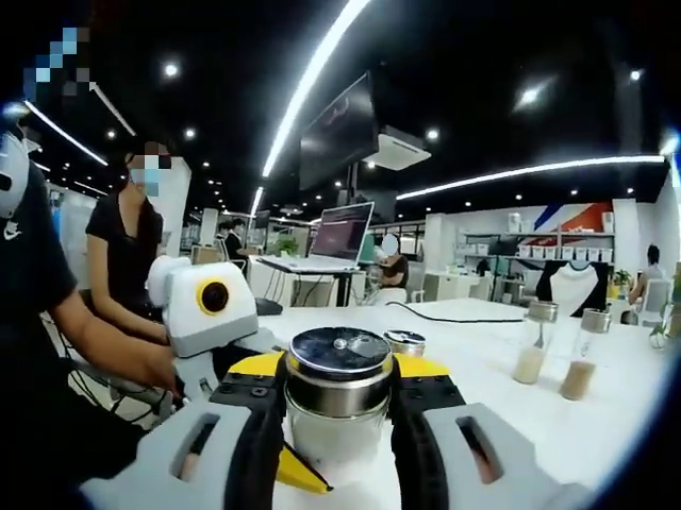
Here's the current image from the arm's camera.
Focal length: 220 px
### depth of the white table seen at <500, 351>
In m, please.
0.34

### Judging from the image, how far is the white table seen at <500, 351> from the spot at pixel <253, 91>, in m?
3.31

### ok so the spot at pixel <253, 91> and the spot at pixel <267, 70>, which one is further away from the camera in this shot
spot at pixel <253, 91>

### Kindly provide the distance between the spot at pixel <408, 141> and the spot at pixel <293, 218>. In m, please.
3.93

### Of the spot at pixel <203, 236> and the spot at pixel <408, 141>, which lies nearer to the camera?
spot at pixel <408, 141>

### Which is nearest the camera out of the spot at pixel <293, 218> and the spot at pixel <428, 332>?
spot at pixel <428, 332>

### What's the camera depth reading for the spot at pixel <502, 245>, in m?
2.92

